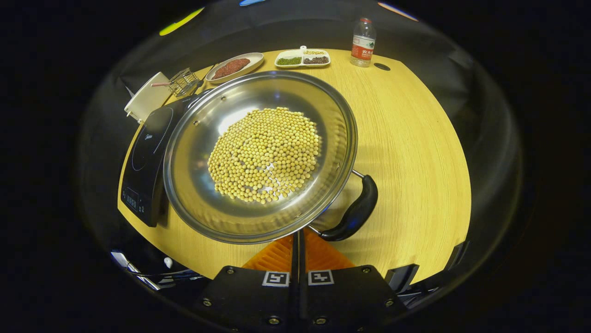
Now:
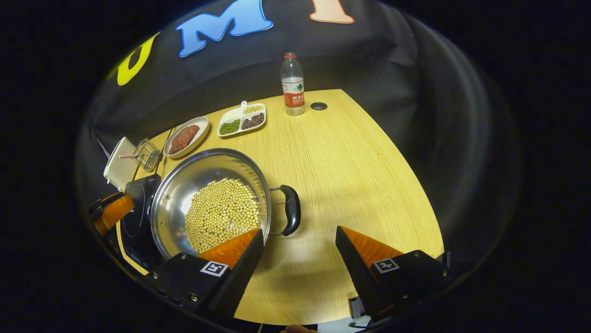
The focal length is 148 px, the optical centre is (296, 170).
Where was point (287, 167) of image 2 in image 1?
[356, 104]
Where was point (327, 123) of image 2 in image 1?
[392, 81]
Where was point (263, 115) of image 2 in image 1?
[327, 58]
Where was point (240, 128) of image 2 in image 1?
[302, 63]
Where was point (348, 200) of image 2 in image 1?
[414, 150]
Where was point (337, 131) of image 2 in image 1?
[402, 90]
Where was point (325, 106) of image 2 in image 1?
[388, 69]
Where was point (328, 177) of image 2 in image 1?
[397, 123]
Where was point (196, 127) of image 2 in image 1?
[247, 60]
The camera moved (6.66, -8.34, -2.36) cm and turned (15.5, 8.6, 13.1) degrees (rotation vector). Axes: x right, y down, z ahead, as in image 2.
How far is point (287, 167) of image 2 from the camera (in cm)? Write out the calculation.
Match in image 1: (356, 104)
Lens distortion: too large to triangulate
Estimated depth ~ 31.1 cm
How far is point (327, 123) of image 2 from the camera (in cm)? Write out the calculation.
Match in image 1: (392, 81)
Lens distortion: too large to triangulate
Estimated depth ~ 38.6 cm
